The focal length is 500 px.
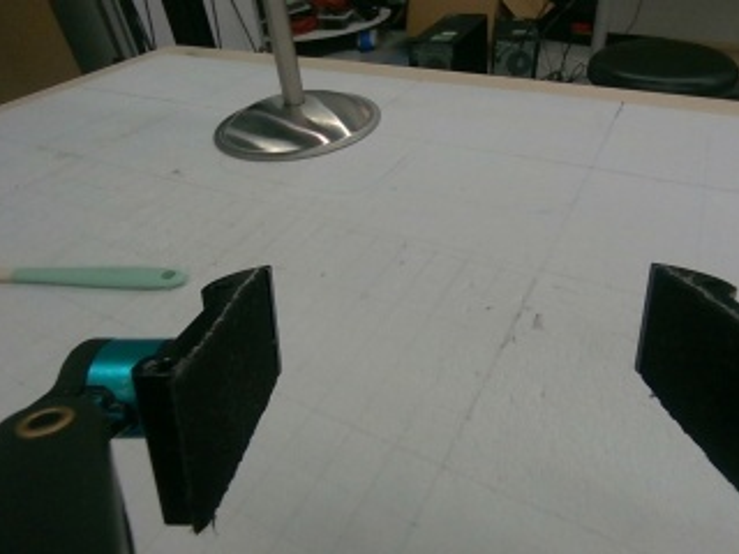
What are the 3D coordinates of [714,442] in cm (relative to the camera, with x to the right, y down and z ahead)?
(5.6, 2.7, 7.7)

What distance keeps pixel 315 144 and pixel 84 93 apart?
14.04 inches

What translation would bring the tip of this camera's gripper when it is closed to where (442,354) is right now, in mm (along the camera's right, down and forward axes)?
(17, 29, 118)

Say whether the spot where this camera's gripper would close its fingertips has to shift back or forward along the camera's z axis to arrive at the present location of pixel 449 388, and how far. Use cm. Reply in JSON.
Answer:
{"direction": "forward", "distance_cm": 10.2}

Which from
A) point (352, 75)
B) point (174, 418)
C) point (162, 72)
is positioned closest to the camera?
point (174, 418)

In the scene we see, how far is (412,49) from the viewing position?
69.26 inches

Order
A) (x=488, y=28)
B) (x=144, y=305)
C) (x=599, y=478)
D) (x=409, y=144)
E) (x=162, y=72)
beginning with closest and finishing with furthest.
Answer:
(x=599, y=478)
(x=144, y=305)
(x=409, y=144)
(x=162, y=72)
(x=488, y=28)

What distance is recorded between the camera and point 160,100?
54.8cm

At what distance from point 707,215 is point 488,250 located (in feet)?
0.45

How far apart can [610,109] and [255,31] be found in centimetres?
268.6

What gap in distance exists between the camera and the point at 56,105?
57.4 cm

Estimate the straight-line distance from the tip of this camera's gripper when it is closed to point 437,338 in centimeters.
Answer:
12.8

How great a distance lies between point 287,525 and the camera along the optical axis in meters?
0.18

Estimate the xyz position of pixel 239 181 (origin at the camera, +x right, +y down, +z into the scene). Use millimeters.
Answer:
(-97, -72, 385)

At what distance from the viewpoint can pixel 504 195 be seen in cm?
32.9

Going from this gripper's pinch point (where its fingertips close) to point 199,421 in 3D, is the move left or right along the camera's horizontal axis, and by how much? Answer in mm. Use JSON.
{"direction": "left", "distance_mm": 41}

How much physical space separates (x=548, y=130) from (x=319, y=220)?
0.21 meters

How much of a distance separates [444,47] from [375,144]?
58.30 inches

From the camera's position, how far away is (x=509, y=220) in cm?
30.5

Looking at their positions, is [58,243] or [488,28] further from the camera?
[488,28]

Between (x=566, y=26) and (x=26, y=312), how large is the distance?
286.6 centimetres

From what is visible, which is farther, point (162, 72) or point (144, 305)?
point (162, 72)

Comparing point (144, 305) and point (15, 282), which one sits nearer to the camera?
point (144, 305)

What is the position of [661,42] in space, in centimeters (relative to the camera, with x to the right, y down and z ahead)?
(71.7, -57.6, 117.3)

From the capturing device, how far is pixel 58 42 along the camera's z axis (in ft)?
6.13

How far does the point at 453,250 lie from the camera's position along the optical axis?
28.8 cm

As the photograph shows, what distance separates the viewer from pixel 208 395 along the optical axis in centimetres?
7.4
